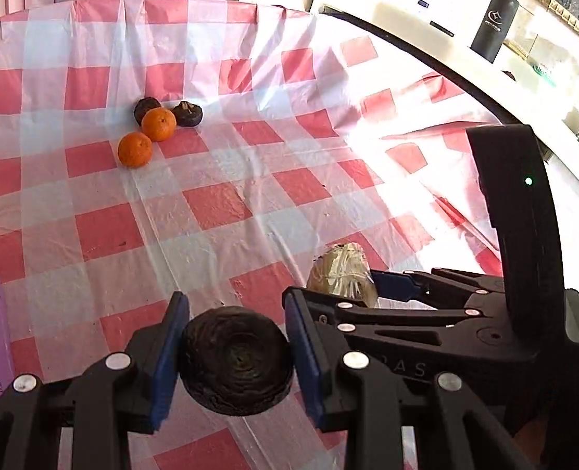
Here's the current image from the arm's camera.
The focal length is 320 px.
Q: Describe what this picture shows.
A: A black gripper holds a dark round item above a red and white checkered cloth, with two orange and two dark round items farther back and another black gripper with a shiny, crinkled item on the right.
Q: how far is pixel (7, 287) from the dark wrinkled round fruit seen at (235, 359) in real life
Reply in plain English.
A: From the dark wrinkled round fruit seen at (235, 359) to pixel (7, 287) it is 22.5 cm.
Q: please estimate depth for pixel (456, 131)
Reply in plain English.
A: From the viewpoint of this photo, pixel (456, 131) is 39.4 cm away.
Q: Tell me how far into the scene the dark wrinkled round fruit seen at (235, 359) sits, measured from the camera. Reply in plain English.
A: Looking through the camera, the dark wrinkled round fruit seen at (235, 359) is about 9.2 cm away.
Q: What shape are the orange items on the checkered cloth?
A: The orange items are round, like small balls.
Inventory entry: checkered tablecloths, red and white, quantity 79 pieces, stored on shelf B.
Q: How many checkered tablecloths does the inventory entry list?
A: 79 pieces
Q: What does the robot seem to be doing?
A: It seems to be picking up or moving a dark round item with its gripper.
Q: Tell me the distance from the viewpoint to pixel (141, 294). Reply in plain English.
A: As far as I can tell, pixel (141, 294) is 22.8 cm from the camera.
